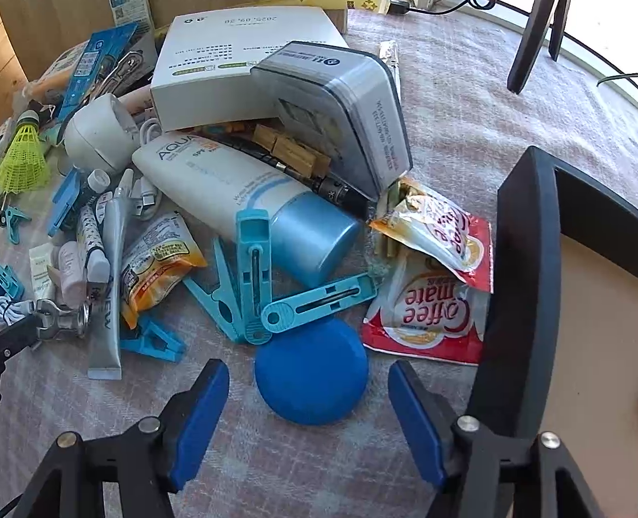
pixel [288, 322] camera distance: 11.7 cm.
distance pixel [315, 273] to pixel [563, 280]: 14.6 cm.
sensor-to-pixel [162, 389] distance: 13.2 cm.
